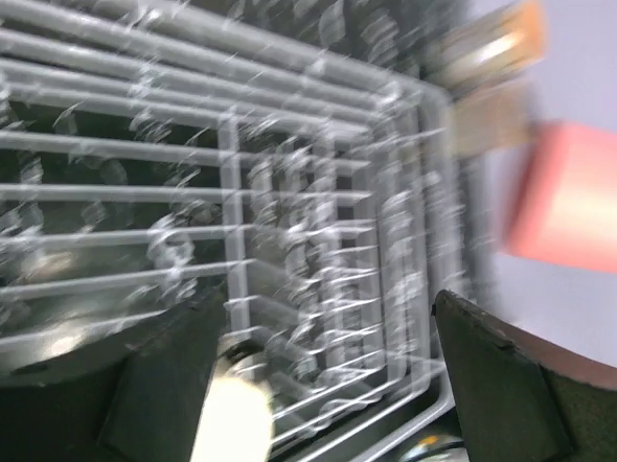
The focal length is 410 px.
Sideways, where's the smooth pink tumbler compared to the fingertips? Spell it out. Twelve centimetres to the right.
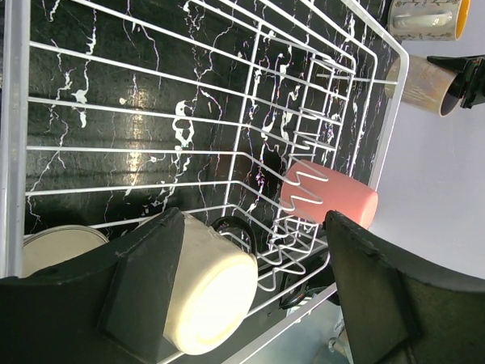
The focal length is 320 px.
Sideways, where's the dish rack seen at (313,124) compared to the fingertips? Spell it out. Eight centimetres to the right.
